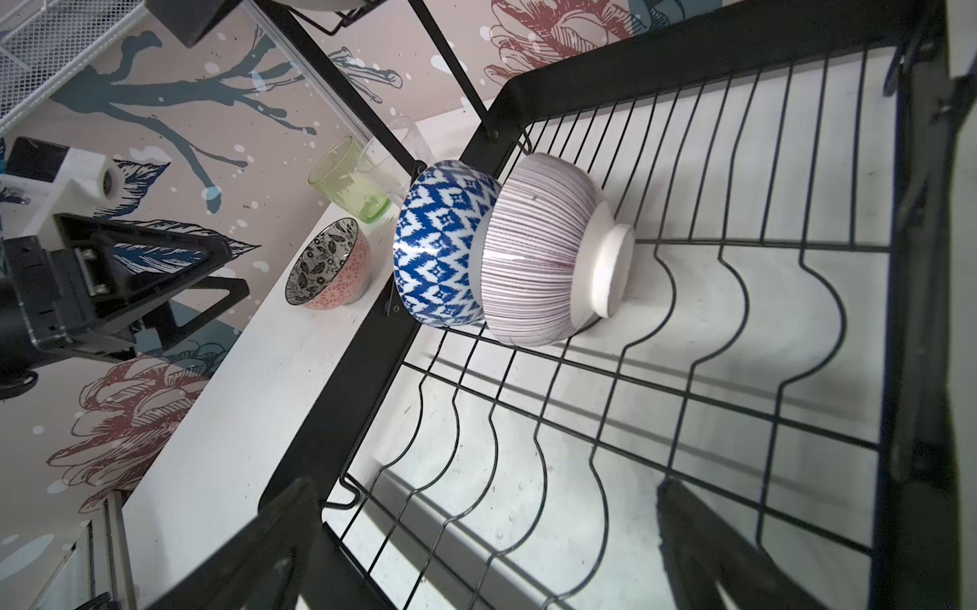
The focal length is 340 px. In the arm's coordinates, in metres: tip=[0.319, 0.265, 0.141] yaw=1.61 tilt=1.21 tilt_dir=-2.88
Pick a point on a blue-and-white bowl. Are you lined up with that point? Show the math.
Blue-and-white bowl: at (449, 204)
Where the gripper would land, going straight down: (604, 539)
Offset right in the picture ≈ -0.030 m
Offset up in the picture ≈ 0.155 m
Picture right, in the arm's axes = (cos(yaw), sin(yaw)) = (cos(1.61), sin(1.61)) = (-0.039, 0.999)
Picture up, in the arm's axes = (-sin(yaw), cos(yaw)) = (-0.999, -0.039)
Move = offset right × picture right + offset up × picture up = -0.030 × (-0.039, 0.999) + 0.155 × (-0.999, -0.039) = (-0.154, -0.036) m
Target = tip + move = (0.319, 0.265) + (-0.154, -0.036) = (0.165, 0.229) m
Distance to move = √((-0.154)² + (-0.036)²) = 0.158 m
Lined up (within 0.02 m)? 0.158 ≥ 0.02, so no
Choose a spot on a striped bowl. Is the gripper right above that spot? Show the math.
Striped bowl: at (557, 250)
Where the gripper would land, going straight down: (604, 539)
Offset right in the picture ≈ 0.026 m, after correcting for the viewing angle (in raw pixels, the point is left of the landing spot)
Offset up in the picture ≈ 0.103 m
Picture right, in the arm's axes = (cos(yaw), sin(yaw)) = (cos(1.61), sin(1.61)) = (-0.039, 0.999)
Picture up, in the arm's axes = (-sin(yaw), cos(yaw)) = (-0.999, -0.039)
Move = offset right × picture right + offset up × picture up = 0.026 × (-0.039, 0.999) + 0.103 × (-0.999, -0.039) = (-0.104, 0.022) m
Target = tip + move = (0.319, 0.265) + (-0.104, 0.022) = (0.215, 0.287) m
Distance to move = √((-0.104)² + 0.022²) = 0.106 m
Lined up (within 0.02 m)? 0.106 ≥ 0.02, so no
